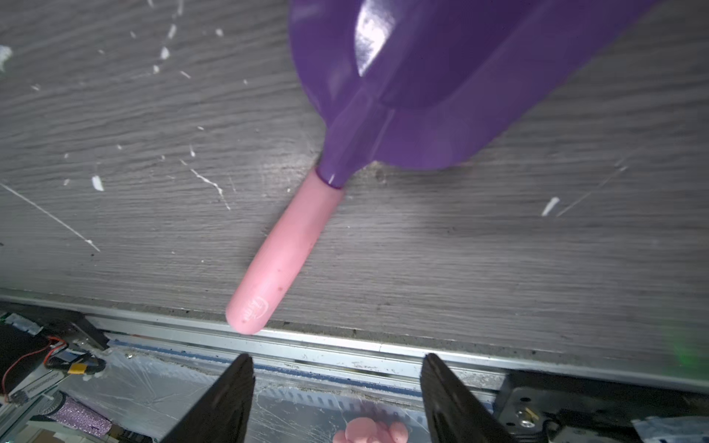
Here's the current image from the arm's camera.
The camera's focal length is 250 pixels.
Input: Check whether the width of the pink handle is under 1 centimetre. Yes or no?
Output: no
